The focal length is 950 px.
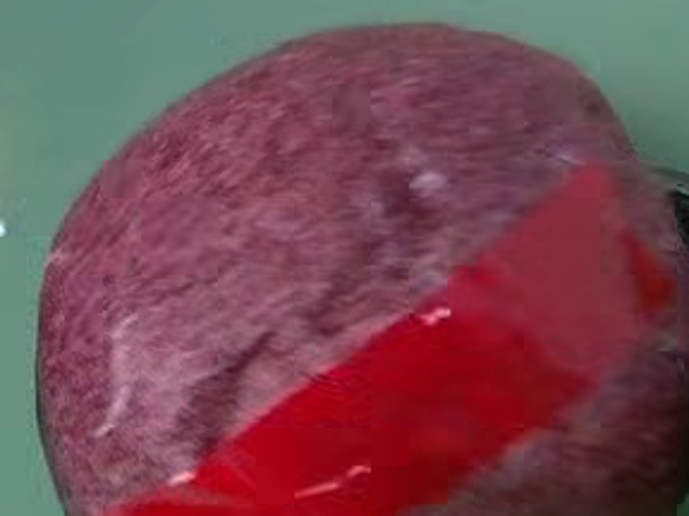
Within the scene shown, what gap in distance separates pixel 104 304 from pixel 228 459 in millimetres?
17

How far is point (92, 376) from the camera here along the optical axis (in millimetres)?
73

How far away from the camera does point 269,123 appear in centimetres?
7.9

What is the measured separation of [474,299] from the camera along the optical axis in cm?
6.7

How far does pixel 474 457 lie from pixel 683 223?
1.36 inches

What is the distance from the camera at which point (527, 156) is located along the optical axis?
7.2 cm

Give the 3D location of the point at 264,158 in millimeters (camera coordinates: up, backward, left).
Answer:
(8, -77, 7)

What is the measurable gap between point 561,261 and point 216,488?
0.030 meters

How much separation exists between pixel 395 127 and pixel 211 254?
1.7 cm

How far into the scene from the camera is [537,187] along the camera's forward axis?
0.233ft

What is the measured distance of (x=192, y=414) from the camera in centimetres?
6.9

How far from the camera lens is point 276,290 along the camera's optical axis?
6.9cm

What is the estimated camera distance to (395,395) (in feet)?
0.217

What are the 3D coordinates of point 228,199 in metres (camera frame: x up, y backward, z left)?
(0.005, -0.075, 0.009)

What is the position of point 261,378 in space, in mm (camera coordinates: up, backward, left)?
(-8, -66, 6)

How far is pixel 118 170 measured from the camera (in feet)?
0.282
